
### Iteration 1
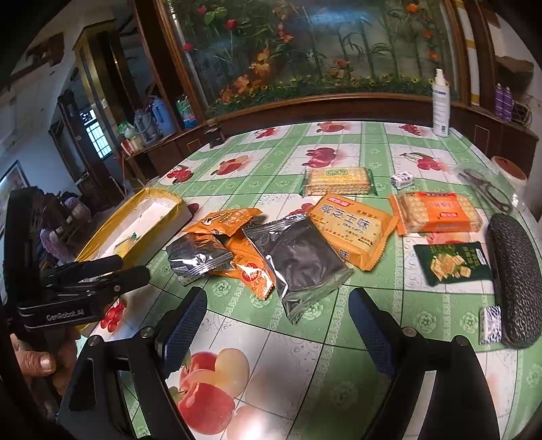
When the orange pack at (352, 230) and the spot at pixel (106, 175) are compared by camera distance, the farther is the spot at pixel (106, 175).
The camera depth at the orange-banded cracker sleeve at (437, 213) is 17.9 centimetres.
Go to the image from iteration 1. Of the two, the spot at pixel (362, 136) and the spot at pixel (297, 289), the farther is the spot at pixel (362, 136).

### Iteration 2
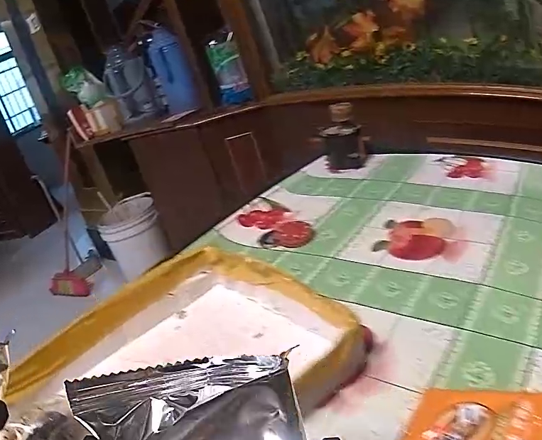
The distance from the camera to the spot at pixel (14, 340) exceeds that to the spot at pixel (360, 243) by 149.0 centimetres.

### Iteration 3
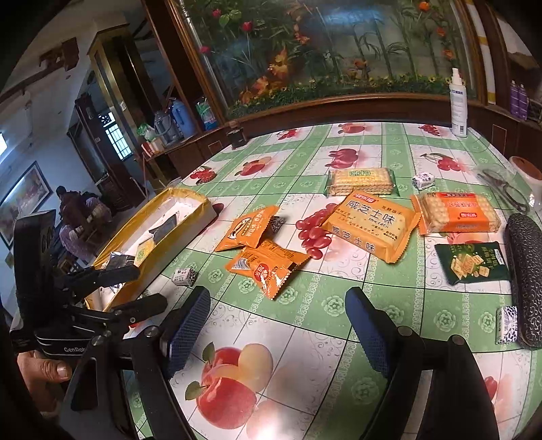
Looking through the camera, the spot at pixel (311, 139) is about 49.3 centimetres away.
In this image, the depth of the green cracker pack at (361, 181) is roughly 26.3 centimetres.
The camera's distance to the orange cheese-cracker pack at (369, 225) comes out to 20.2 centimetres.

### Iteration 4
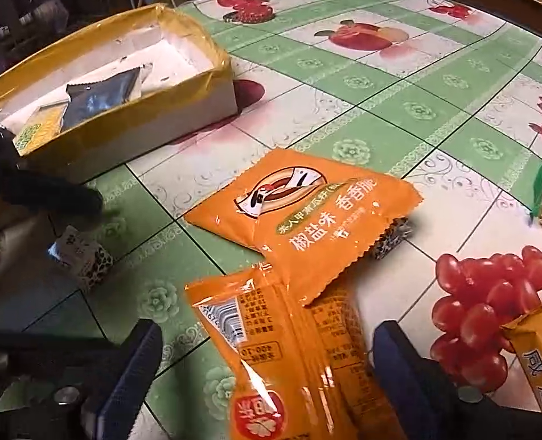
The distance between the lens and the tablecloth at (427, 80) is 23.7 centimetres.

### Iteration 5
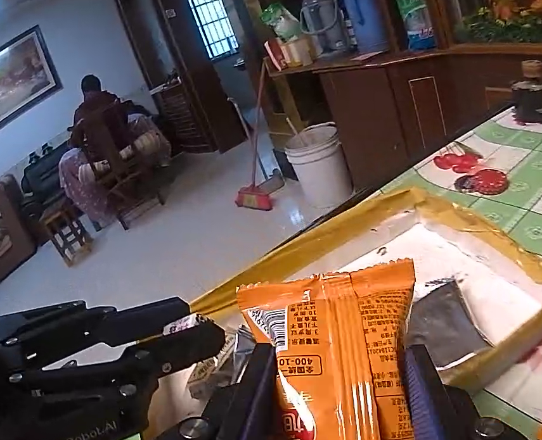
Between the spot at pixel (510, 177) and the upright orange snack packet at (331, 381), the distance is 38.8 centimetres.
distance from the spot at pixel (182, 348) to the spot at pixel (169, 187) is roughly 353.2 centimetres
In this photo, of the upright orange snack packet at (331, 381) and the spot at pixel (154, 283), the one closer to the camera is the upright orange snack packet at (331, 381).

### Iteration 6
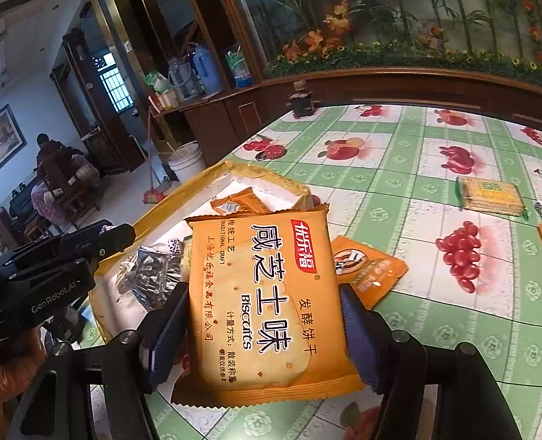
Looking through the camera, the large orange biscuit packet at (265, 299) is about 10.0 centimetres away.
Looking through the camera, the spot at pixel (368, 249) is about 24.0 centimetres away.
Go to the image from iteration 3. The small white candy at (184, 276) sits 24.3 centimetres from the camera.
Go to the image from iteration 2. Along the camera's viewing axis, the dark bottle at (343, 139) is 62.0 centimetres out.
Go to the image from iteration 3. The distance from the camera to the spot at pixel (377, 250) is 18.9 centimetres.
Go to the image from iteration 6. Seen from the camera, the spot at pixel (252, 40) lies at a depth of 121.6 centimetres.
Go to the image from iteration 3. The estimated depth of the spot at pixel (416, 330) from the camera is 12.7 centimetres.
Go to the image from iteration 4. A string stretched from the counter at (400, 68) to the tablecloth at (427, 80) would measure 2.6 centimetres.
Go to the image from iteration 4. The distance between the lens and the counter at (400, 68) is 25.1 centimetres.
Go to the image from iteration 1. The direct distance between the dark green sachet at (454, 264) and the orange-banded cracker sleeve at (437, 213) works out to 6.3 centimetres.
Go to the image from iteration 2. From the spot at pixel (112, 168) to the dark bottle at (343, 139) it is 174.2 centimetres.
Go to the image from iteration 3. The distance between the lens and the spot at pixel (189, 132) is 150.4 centimetres.
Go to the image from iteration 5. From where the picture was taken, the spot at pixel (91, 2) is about 402.8 centimetres away.
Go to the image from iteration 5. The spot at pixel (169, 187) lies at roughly 357.2 centimetres from the camera.
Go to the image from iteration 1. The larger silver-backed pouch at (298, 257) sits 17.5 centimetres from the camera.
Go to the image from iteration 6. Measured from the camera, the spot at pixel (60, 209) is 228.9 centimetres away.
